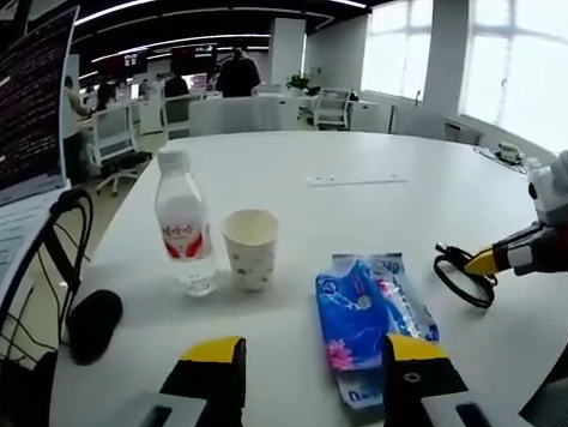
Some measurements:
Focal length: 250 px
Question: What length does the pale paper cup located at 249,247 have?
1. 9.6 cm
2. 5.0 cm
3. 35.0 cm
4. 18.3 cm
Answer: 1

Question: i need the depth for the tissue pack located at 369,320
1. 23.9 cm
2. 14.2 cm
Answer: 1

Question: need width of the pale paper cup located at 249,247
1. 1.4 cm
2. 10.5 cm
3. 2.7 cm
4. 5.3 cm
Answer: 4

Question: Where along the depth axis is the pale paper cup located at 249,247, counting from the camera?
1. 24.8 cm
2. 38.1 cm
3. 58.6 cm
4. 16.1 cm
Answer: 1

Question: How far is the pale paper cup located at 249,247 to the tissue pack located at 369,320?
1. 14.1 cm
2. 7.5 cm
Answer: 1

